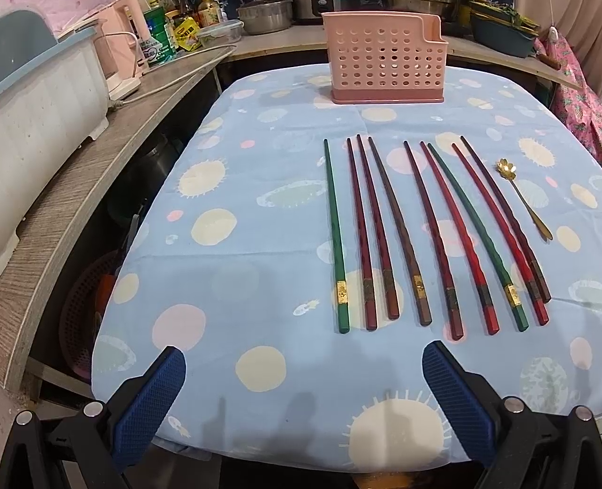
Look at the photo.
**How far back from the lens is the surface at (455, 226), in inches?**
9.4 inches from the camera.

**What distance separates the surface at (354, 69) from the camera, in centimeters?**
I'd estimate 36.8 centimeters.

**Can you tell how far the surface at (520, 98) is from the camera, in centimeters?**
Maybe 41.1 centimeters.

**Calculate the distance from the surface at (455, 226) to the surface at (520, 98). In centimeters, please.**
I'd say 45.4 centimeters.

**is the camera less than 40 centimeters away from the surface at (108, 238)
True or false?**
false

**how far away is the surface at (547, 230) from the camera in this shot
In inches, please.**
8.5 inches.

